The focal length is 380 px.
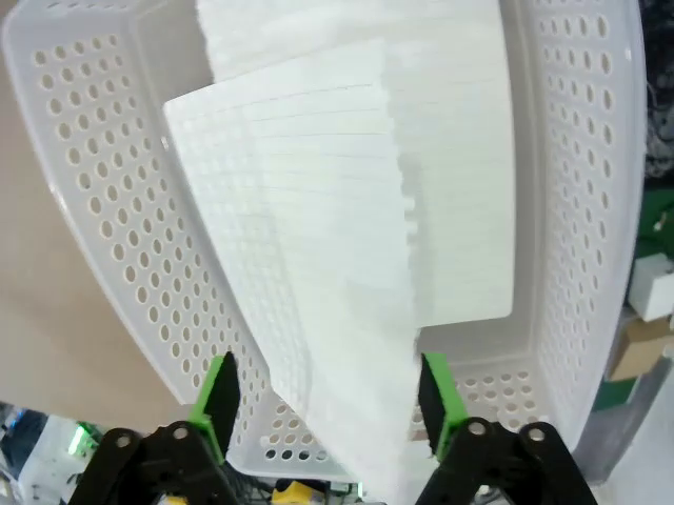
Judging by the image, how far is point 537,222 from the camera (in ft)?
0.591

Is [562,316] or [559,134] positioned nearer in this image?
[559,134]

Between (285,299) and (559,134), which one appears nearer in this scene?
(559,134)

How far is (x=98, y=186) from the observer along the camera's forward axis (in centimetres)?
14.2

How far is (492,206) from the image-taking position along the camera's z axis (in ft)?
0.593

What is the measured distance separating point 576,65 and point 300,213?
14.4 cm

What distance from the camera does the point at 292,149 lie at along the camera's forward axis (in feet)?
0.582

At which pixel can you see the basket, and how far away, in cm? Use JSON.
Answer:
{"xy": [96, 210], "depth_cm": 14.1}

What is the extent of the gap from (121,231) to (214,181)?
5.8 cm

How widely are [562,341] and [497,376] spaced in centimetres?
6.6

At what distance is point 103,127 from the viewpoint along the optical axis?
0.144 metres

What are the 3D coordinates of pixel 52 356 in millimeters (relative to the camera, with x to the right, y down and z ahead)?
(-318, 104, 333)

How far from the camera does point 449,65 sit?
0.147m

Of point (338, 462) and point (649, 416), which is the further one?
point (649, 416)

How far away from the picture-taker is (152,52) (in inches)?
6.22

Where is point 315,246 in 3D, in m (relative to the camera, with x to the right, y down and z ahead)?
(-0.011, -0.009, 0.200)

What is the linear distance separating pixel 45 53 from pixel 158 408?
339 mm

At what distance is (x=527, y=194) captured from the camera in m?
0.175
